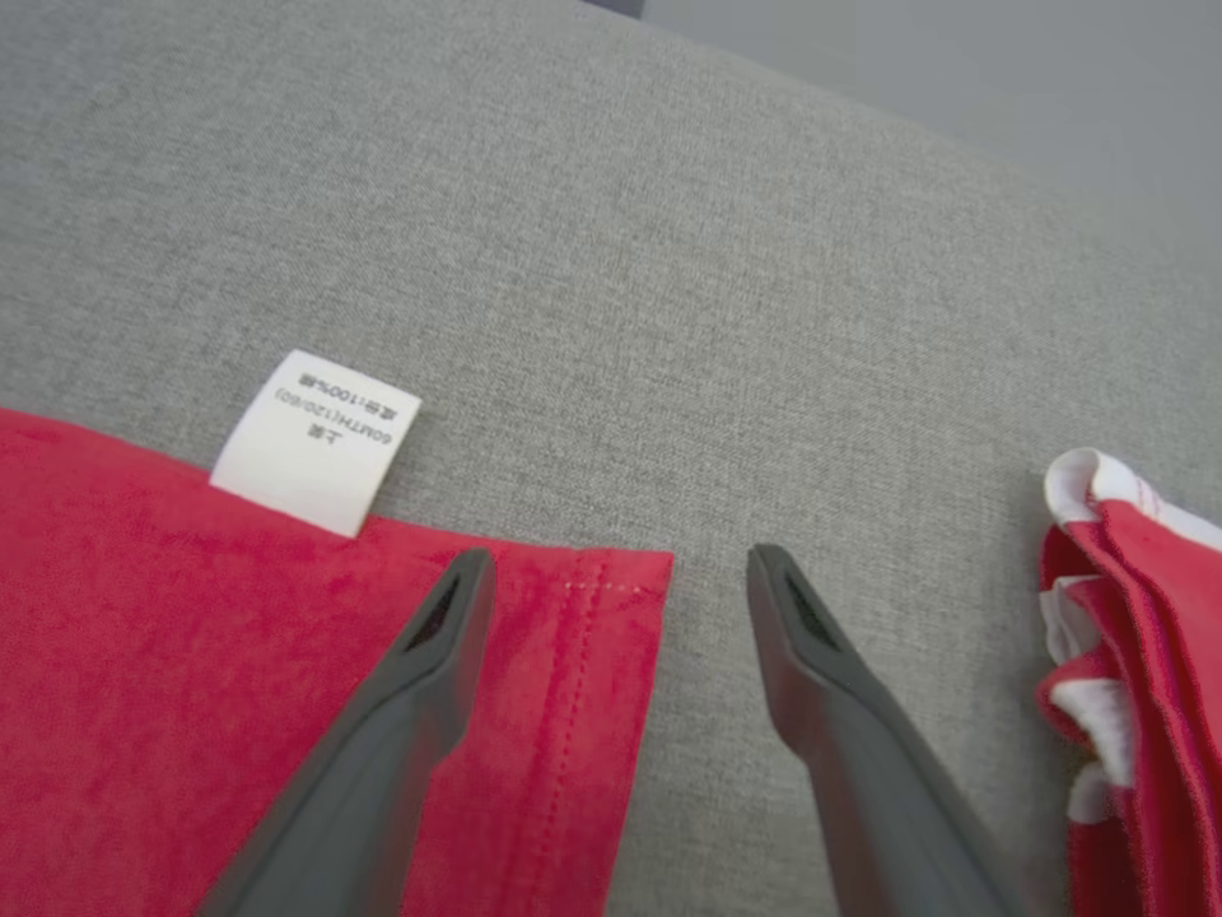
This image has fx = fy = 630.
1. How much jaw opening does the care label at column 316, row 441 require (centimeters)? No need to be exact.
The care label at column 316, row 441 measures 3 centimeters across.
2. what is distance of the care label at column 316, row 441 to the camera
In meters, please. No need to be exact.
The estimated depth of the care label at column 316, row 441 from the camera is 0.11 meters.
